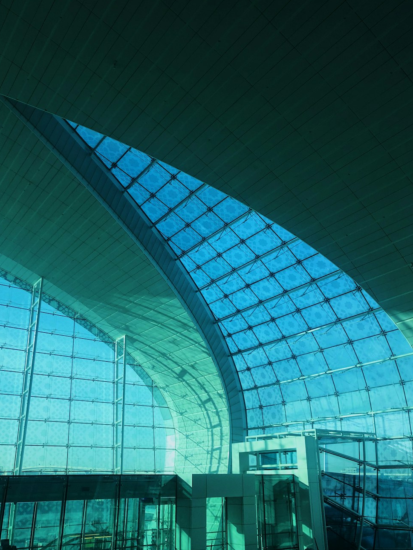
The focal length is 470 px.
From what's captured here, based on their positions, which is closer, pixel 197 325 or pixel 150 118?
pixel 150 118

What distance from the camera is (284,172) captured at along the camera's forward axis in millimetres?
17153

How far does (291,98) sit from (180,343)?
77.1ft

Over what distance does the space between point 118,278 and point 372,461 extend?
62.9ft

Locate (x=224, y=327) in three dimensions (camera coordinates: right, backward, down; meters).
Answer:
(1.30, -34.43, 3.84)

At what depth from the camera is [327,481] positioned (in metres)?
26.5

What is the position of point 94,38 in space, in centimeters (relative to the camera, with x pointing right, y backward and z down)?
(-325, -1374, -689)

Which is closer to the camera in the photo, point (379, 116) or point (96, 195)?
point (379, 116)

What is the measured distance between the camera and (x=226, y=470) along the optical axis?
35.1 metres

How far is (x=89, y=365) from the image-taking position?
36144mm

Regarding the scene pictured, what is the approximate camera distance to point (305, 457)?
73.2 ft

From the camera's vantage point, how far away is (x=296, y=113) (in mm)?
14988

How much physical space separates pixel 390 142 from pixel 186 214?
14.3m

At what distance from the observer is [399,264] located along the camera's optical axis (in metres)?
19.0

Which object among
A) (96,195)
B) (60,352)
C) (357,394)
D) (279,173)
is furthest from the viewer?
(60,352)

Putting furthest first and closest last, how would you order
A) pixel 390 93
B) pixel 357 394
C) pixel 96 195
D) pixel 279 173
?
pixel 357 394
pixel 96 195
pixel 279 173
pixel 390 93

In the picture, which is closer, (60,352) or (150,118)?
(150,118)

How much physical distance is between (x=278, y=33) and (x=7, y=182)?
55.6ft

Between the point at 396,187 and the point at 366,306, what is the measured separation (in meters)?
12.7

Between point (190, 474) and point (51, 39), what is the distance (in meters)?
16.4

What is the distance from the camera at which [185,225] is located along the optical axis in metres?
28.3

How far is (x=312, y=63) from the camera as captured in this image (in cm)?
1350

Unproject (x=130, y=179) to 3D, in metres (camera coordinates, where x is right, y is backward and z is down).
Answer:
(-4.19, -25.97, -5.24)
